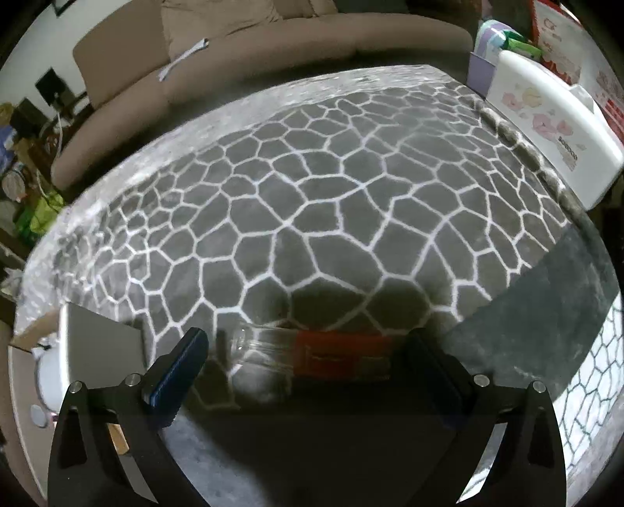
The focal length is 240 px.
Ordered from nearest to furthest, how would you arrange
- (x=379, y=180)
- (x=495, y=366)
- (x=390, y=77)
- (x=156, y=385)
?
(x=156, y=385), (x=495, y=366), (x=379, y=180), (x=390, y=77)

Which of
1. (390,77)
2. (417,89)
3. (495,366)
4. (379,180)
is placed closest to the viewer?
(495,366)

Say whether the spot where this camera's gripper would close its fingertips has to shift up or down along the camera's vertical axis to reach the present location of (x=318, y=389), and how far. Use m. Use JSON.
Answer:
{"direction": "down", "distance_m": 0.029}

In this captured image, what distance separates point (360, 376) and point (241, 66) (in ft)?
2.54

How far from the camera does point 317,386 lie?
0.355 feet

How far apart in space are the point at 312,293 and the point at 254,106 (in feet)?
0.77

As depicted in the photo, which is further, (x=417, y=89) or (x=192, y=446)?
(x=417, y=89)

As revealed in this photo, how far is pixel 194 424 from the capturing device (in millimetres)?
104

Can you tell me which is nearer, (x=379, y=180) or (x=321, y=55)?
(x=379, y=180)

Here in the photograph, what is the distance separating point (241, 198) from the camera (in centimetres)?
16.9

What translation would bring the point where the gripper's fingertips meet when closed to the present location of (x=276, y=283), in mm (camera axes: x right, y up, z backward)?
(-18, 22, -7)

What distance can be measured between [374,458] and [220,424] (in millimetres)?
84

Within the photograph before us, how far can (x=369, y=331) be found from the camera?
11.6cm

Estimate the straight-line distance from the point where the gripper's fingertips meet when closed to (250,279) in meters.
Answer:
0.04

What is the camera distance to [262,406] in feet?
0.35

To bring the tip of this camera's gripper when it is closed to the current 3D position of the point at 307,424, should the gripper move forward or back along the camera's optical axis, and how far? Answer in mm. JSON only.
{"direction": "back", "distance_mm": 30}

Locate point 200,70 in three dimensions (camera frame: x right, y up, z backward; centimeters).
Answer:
(-31.4, 55.7, -49.5)

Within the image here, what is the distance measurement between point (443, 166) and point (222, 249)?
17.5cm

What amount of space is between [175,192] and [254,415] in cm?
18.9

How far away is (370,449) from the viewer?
88 mm

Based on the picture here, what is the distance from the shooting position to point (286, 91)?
0.24 metres

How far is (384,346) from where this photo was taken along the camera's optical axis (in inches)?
4.14

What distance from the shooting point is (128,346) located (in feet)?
0.37

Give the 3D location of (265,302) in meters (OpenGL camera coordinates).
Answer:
(-0.023, -0.024, -0.132)

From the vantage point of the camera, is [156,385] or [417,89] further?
[417,89]

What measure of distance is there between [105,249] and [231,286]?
0.537ft

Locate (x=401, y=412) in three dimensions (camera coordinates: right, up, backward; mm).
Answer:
(47, -76, -94)
